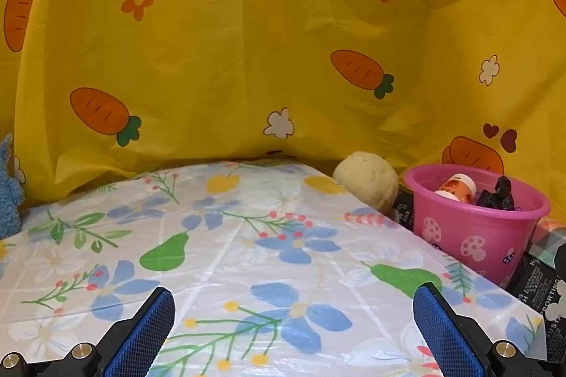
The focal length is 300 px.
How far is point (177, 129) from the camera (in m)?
0.508
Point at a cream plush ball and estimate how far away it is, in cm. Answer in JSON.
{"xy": [366, 176], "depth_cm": 56.6}
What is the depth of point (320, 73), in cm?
60.1
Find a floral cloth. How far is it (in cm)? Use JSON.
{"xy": [296, 357], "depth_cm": 21.9}
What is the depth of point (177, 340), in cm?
22.4
